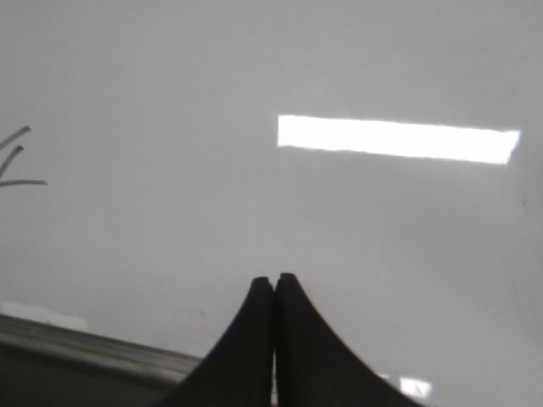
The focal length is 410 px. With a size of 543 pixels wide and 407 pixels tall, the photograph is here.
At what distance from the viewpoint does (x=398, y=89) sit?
31.1cm

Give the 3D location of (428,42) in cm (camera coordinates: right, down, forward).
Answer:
(11.8, -11.7, 32.1)

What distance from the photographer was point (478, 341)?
0.821 feet

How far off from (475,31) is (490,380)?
24.5 centimetres

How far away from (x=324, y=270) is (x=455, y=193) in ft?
0.334

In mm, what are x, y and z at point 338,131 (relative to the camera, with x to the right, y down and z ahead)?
(47, -47, 307)

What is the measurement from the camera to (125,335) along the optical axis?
0.279 meters

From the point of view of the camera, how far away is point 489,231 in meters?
0.270

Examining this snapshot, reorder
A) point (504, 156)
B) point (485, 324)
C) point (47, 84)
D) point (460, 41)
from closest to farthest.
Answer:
point (485, 324)
point (504, 156)
point (460, 41)
point (47, 84)

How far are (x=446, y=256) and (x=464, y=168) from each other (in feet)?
0.208

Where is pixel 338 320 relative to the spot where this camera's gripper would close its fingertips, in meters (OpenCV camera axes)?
(0.039, 0.047, 0.146)

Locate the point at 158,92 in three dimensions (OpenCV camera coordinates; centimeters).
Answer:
(-9.6, -8.4, 34.2)

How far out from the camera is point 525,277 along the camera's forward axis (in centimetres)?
25.8

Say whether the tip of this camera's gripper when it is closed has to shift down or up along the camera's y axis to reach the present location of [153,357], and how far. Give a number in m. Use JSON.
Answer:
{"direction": "down", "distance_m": 0.073}

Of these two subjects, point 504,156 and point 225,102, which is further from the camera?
point 225,102

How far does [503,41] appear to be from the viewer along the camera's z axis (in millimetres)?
313

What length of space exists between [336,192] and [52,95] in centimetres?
25.7

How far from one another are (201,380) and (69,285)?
266 mm

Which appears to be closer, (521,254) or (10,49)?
(521,254)

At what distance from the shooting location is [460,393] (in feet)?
0.794

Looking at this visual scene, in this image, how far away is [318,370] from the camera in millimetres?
71

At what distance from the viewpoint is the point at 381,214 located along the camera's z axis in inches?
11.08

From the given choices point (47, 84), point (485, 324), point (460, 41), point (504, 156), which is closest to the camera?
point (485, 324)

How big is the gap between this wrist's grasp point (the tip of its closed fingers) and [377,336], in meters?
0.163

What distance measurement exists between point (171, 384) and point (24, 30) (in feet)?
1.147

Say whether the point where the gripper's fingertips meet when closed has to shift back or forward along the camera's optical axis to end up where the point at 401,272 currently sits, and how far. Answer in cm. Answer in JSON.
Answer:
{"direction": "forward", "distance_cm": 15.0}
